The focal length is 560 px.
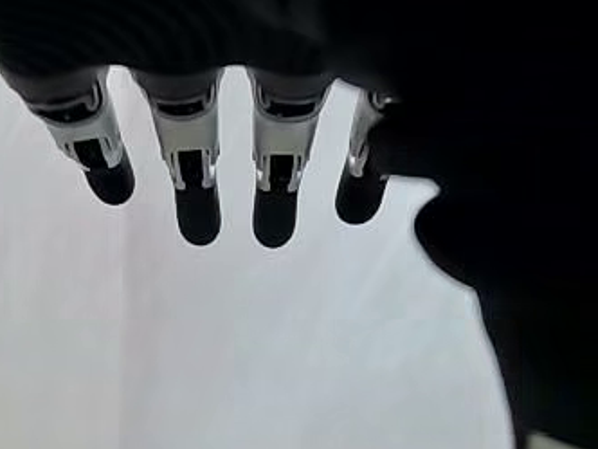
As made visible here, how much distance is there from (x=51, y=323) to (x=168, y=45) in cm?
94.0

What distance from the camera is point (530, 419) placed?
0.235 ft

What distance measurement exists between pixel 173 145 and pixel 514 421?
0.375 ft

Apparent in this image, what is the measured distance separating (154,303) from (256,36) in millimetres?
933

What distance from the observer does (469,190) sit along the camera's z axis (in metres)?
0.064

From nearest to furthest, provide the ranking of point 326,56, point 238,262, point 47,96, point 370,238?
point 326,56, point 47,96, point 370,238, point 238,262

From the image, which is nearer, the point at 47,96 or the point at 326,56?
the point at 326,56

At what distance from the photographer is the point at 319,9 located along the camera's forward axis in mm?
65

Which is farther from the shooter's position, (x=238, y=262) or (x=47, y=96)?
(x=238, y=262)

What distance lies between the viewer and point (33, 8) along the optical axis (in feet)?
0.260

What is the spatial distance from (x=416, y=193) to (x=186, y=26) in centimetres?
62.7

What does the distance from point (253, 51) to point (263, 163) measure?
7.2cm

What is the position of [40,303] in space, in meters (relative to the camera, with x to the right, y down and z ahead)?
(-0.433, 0.130, 0.902)

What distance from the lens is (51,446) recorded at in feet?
3.019

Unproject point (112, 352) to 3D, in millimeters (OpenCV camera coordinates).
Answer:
(-343, 233, 989)

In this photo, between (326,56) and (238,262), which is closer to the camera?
(326,56)

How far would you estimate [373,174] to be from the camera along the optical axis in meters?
0.157

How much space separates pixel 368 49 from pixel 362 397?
68.1 centimetres

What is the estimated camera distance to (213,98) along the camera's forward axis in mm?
147

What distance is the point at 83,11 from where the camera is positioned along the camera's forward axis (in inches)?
3.10

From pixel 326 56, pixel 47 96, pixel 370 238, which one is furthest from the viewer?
pixel 370 238

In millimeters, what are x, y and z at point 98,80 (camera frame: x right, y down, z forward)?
(-43, -30, 124)

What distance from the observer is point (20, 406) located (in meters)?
0.883
